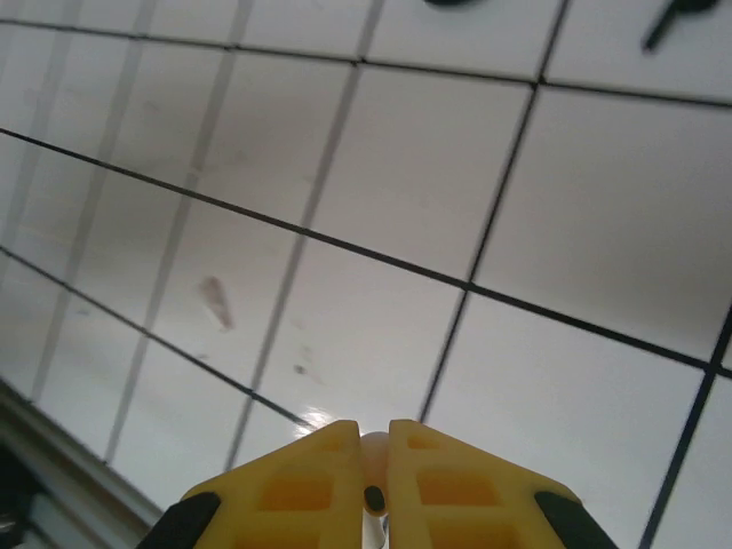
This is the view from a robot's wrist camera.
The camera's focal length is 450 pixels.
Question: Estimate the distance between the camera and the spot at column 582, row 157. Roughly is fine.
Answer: I'd estimate 8in.

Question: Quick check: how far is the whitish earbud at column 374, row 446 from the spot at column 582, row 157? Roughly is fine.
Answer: 7in or so.

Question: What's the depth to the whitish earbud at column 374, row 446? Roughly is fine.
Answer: 3in or so.

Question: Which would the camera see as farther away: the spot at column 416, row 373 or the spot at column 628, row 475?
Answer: Farther: the spot at column 416, row 373

